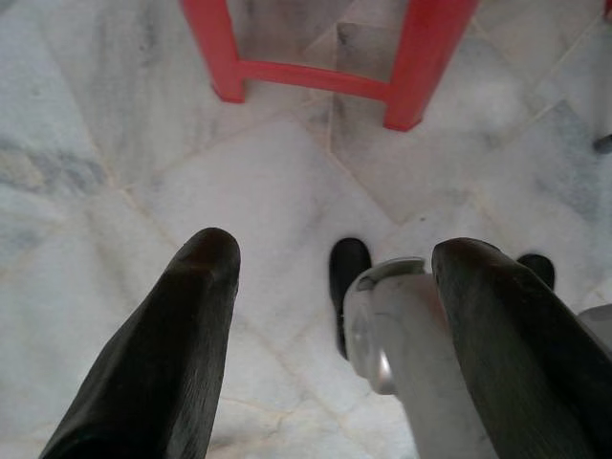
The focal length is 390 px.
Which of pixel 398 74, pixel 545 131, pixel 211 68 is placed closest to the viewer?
pixel 398 74

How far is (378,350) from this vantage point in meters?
0.301

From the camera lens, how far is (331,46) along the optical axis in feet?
2.036

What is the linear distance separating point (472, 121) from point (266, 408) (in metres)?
0.573

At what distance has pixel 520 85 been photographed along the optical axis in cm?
61.5

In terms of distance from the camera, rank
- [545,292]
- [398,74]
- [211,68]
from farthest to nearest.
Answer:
[211,68] > [398,74] > [545,292]

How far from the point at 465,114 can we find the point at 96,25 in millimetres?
619

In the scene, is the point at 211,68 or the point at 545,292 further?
the point at 211,68

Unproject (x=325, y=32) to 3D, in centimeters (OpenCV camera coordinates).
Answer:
(2.7, -31.8, 62.0)

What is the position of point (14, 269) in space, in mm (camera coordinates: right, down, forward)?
(-492, 65, 646)

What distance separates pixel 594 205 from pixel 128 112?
0.763 meters

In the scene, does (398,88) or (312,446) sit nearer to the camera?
(398,88)

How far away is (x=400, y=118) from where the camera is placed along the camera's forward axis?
1.863 feet

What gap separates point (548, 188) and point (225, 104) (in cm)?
53.5

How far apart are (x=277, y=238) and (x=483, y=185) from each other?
0.340 metres

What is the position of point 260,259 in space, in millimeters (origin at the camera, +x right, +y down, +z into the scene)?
(-78, 48, 629)

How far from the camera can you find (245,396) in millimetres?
636

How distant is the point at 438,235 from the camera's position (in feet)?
2.039

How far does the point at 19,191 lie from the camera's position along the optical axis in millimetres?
642

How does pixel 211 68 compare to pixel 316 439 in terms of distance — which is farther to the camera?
pixel 316 439

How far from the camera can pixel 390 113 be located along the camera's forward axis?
1.818 feet

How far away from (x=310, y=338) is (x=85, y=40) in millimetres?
613

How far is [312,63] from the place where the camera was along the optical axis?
0.624m
